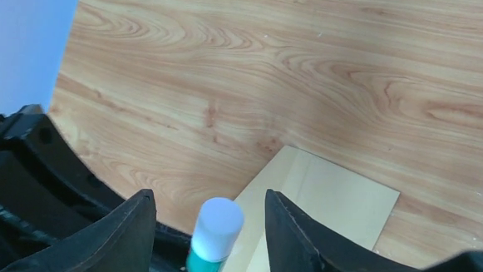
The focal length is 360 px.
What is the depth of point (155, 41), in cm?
51.7
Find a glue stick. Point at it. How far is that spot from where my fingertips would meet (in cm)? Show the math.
Where the fingertips would meet: pixel (195, 200), depth ≈ 14.9 cm
Glue stick: pixel (221, 219), depth ≈ 15.9 cm
Forward = object depth - fingertip depth = 15.9 - 14.9 = 1.0 cm
Right of the fingertips ≈ 1.1 cm
Down from the fingertips ≈ 1.0 cm
Straight-line distance = √(forward² + right² + down²) = √(1.0² + 1.1² + 1.0²) = 1.8 cm
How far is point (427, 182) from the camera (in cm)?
34.0
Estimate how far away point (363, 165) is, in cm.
36.9
